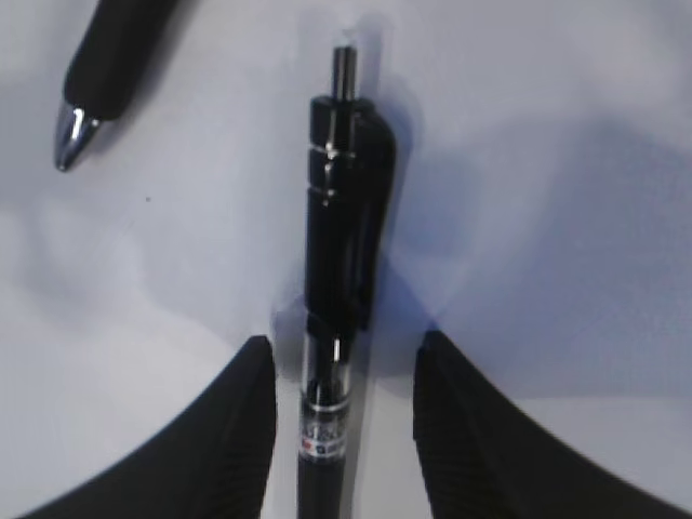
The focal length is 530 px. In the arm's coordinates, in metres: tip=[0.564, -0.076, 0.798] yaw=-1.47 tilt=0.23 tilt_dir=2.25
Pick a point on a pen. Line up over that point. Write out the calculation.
Pen: pixel (337, 324)
Going straight down, the gripper lands at: (343, 351)
Error right in the image: about 0.000 m
Error up in the image: about 0.014 m
Image right, in the arm's axes = (cos(yaw), sin(yaw)) = (cos(-1.47), sin(-1.47)) = (0.101, -0.995)
Image up, in the arm's axes = (-sin(yaw), cos(yaw)) = (0.995, 0.101)
Move = error right * image right + error up * image up = 0.000 * (0.101, -0.995) + 0.014 * (0.995, 0.101) = (0.014, 0.001) m
New position = tip + move = (0.564, -0.076) + (0.014, 0.001) = (0.578, -0.075) m
Distance to move = sqrt(0.014^2 + 0.001^2) = 0.014 m
Lined up before moving (within 0.02 m)? 0.014 < 0.02, so yes
